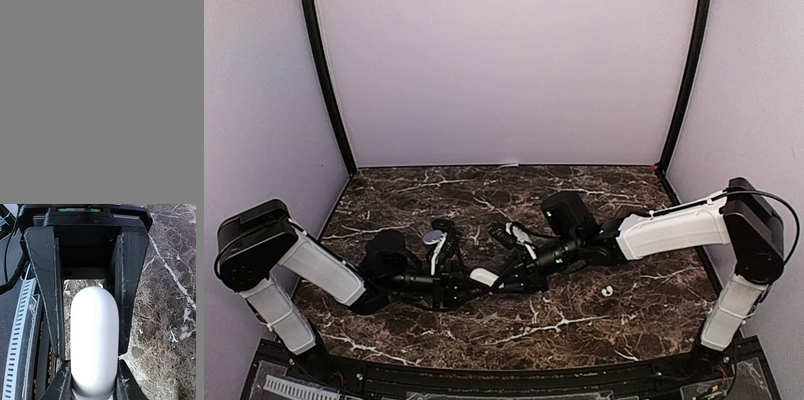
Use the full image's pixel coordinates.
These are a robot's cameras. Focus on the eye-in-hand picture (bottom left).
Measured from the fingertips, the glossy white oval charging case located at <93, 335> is 35 mm away.
